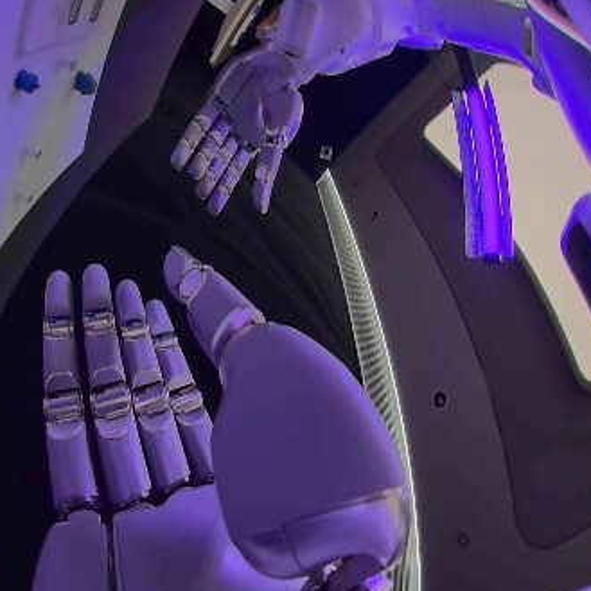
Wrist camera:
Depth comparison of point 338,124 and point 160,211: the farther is point 338,124.
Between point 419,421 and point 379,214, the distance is 1.51m.
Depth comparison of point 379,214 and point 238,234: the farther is point 379,214.
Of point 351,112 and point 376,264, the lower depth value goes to point 376,264.
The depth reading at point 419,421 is 1.24m.
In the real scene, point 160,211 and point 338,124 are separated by 2.89m, point to point.
